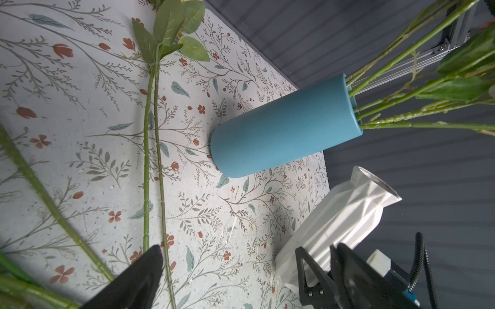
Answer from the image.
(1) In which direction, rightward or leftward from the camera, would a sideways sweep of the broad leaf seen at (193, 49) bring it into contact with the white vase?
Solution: Rightward.
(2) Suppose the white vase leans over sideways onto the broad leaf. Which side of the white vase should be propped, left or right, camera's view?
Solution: Left.
